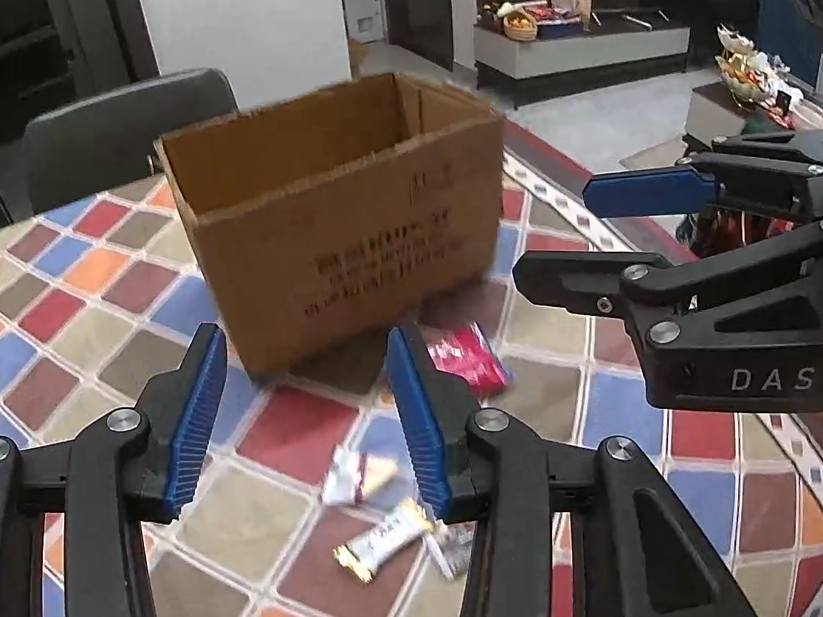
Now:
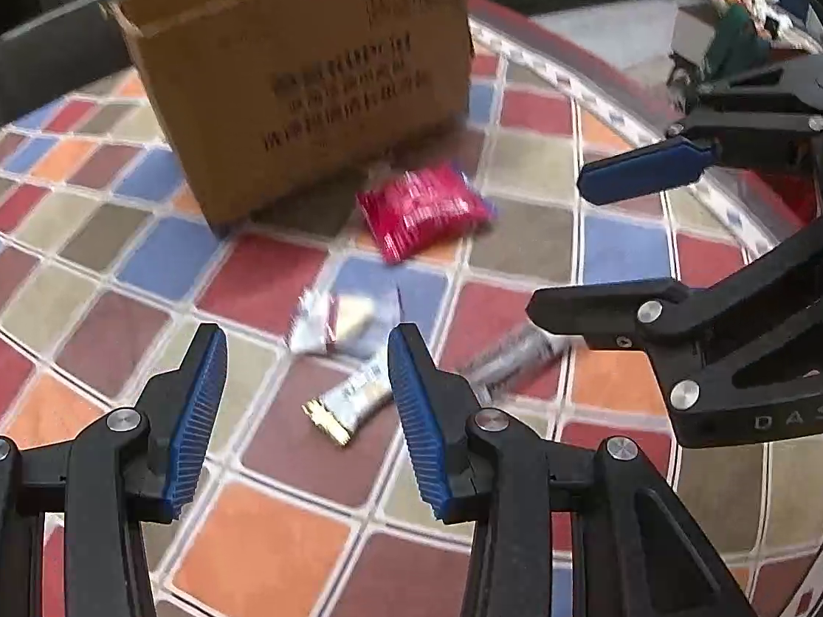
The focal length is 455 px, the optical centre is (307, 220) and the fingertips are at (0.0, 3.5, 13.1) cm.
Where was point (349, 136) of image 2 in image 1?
[381, 296]
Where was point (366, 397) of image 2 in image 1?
[387, 544]
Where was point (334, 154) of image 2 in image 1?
[366, 312]
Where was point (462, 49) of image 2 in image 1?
[493, 209]
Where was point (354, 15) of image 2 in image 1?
[398, 197]
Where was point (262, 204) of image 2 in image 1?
[298, 358]
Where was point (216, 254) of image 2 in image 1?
[254, 403]
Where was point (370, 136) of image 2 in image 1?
[401, 295]
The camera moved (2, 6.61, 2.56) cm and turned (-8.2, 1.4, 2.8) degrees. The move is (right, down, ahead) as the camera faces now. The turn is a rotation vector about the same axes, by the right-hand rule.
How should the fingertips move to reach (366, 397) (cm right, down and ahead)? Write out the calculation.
Same point in image 1: (387, 544)
Lens distortion: too large to triangulate
Depth by eye: about 20.6 cm
Right of the camera: about 2.8 cm
Down from the camera: about 8.5 cm
From the fingertips = (right, down, depth) - fingertips = (2.8, 8.5, 20.6) - (0.0, 3.5, 13.1) = (2.8, 5.0, 7.5) cm
Between the fingers? no
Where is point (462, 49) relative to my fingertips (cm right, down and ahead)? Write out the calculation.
Same point in image 1: (493, 209)
Lens distortion: too large to triangulate
Depth by eye: about 30.7 cm
Right of the camera: about 11.5 cm
Down from the camera: about -12.6 cm
From the fingertips = (right, down, depth) - fingertips = (11.5, -12.6, 30.7) - (0.0, 3.5, 13.1) = (11.5, -16.1, 17.6) cm
Between the fingers? no
